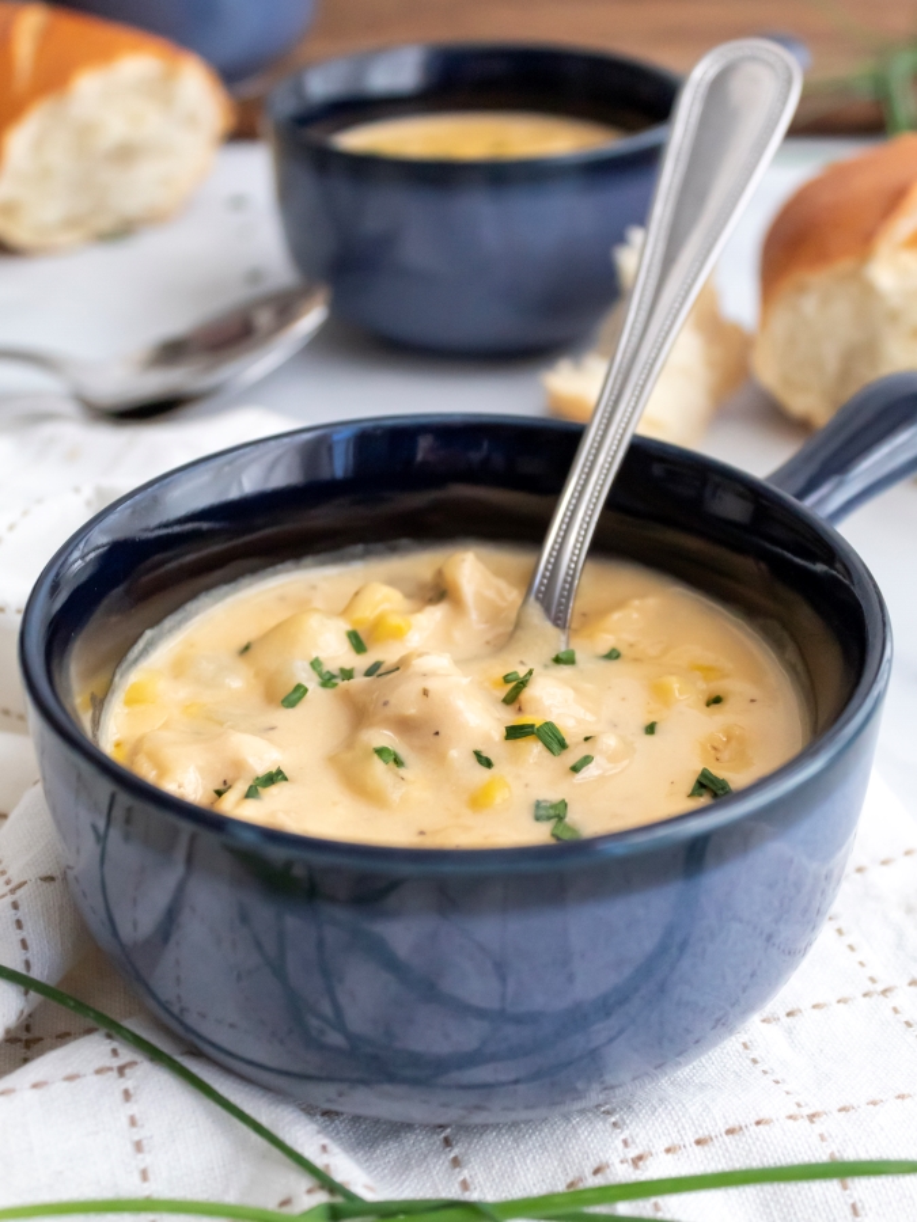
<question>What's the spatial distance between the creamy chowder soup seen at (x=454, y=702) and the crusty bread loaf seen at (x=681, y=374)? (Unit: cm) Reply in plain English.</question>
<answer>The distance of the creamy chowder soup seen at (x=454, y=702) from the crusty bread loaf seen at (x=681, y=374) is about 20.1 cm.</answer>
<question>Is the metal spoon seen at (x=669, y=274) nearer the camera than the creamy chowder soup seen at (x=454, y=702), or is it the reverse? Reply in plain English.</question>
<answer>Comparing how far the metal spoon seen at (x=669, y=274) and the creamy chowder soup seen at (x=454, y=702) are from the camera, the nearer is the creamy chowder soup.</answer>
<question>From this vantage point, how far off is the crusty bread loaf seen at (x=681, y=374)? (Unit: cm) Reply in plain English.</question>
<answer>Along the camera's viewing axis, the crusty bread loaf seen at (x=681, y=374) is 55.3 cm out.</answer>
